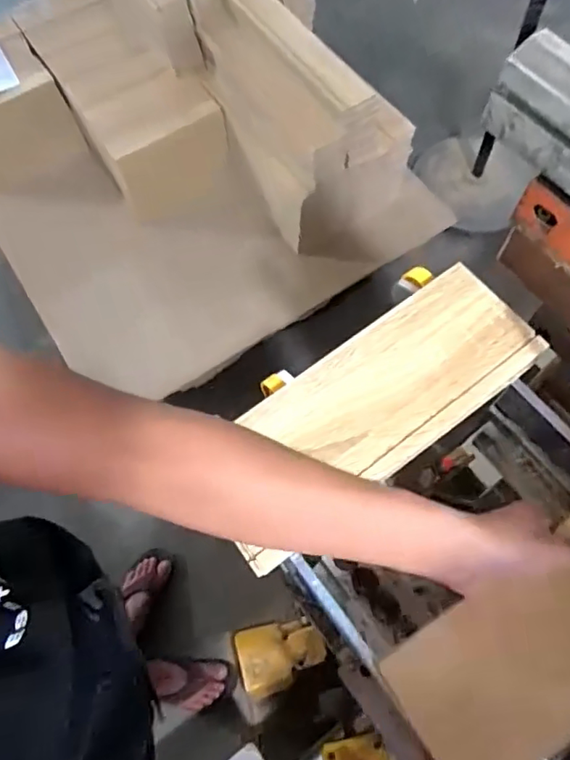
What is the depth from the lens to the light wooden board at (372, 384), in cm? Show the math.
Edges: (297, 451), (507, 303)
True span parallel to the image plane: about 22.9 cm
Apparent span = sqrt((507 - 297)^2 + (451 - 303)^2) = 257 px
Focal length: about 560 px
Depth = focal length * true span / apparent span = 560 * 22.9 / 257 = 49.9 cm
